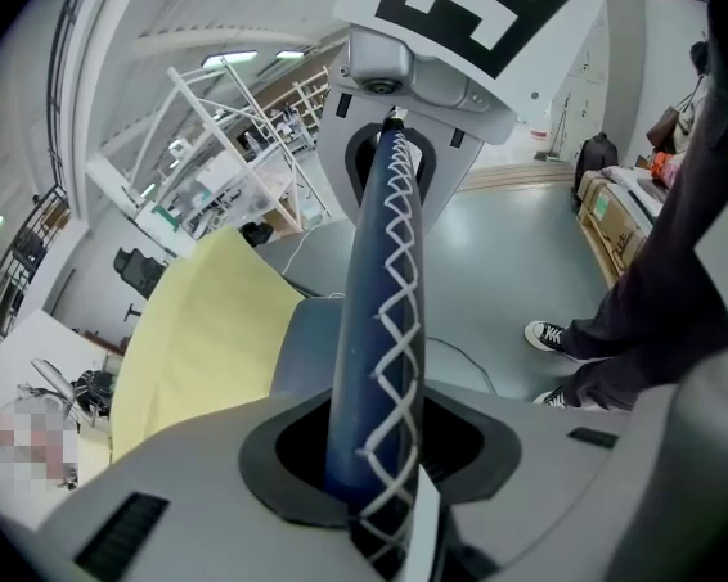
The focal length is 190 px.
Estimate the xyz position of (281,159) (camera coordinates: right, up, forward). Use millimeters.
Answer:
(-795, 1225, 1542)

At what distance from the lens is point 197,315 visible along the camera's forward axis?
385 millimetres

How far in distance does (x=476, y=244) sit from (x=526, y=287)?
1.177ft

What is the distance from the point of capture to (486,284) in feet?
2.719

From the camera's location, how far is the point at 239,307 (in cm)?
49.6

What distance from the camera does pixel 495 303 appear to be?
0.766 meters

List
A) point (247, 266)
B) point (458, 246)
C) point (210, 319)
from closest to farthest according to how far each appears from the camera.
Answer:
1. point (210, 319)
2. point (247, 266)
3. point (458, 246)

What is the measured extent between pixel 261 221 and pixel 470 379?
8.501 ft

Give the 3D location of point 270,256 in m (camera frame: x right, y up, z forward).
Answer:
(-0.901, 0.330, 1.767)

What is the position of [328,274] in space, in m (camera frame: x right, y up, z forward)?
(-0.242, 0.114, 1.313)

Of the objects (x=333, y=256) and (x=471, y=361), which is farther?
(x=333, y=256)

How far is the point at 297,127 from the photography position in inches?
144.97

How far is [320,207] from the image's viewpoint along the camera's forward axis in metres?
2.206

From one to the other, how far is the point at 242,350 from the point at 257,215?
151.5cm

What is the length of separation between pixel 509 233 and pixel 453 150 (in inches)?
44.31

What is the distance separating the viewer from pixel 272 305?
605 mm

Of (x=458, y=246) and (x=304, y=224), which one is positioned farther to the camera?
(x=304, y=224)

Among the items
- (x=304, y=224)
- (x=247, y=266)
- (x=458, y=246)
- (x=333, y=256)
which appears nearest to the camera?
(x=247, y=266)

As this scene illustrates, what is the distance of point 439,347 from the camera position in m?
0.789

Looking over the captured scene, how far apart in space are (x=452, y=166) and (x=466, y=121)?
3.0 cm

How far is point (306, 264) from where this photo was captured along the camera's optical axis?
1470mm

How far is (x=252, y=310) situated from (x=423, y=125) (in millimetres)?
597

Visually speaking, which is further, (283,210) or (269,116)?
(269,116)
